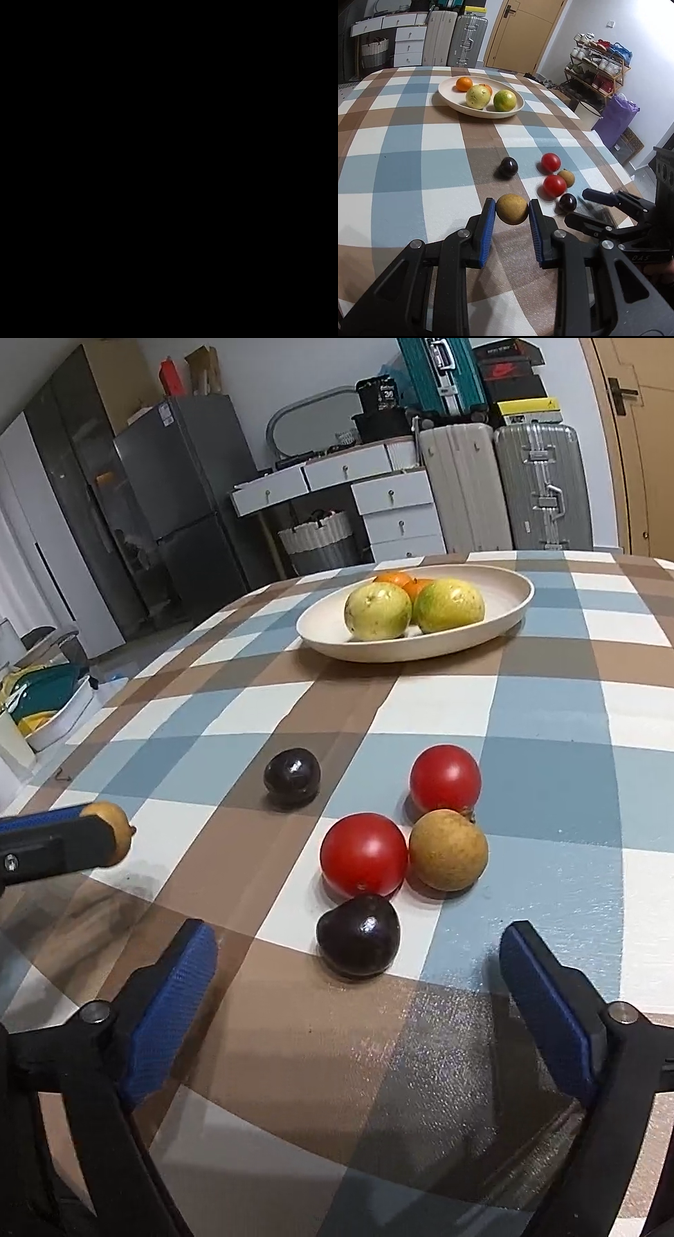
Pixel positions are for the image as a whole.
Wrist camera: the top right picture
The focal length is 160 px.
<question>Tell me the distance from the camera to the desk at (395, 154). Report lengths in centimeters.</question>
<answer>It's 20.4 cm away.</answer>
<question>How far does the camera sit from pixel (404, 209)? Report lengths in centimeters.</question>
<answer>It's about 16.1 cm away.</answer>
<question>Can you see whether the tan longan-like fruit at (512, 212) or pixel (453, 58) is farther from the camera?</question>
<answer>Pixel (453, 58), it's more distant.</answer>
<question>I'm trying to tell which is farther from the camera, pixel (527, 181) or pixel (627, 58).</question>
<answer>Pixel (627, 58) is farther.</answer>
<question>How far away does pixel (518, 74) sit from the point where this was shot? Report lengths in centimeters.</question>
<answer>About 250.8 cm from the camera.</answer>
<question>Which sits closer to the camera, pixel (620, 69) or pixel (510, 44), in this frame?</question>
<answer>Pixel (620, 69), it seems.</answer>
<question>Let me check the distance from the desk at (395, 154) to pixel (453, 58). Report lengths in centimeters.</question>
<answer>It comes to 200.3 cm.</answer>
